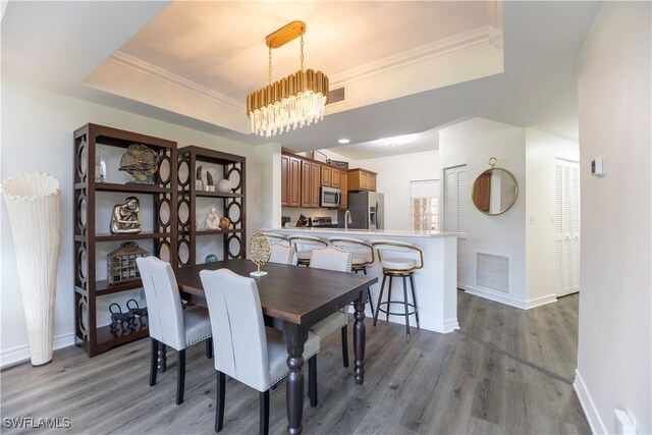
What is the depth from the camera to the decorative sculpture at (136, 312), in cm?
283.4
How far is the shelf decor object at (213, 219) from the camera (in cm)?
351.0
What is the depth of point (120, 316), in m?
2.691
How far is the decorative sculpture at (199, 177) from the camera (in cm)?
346.1
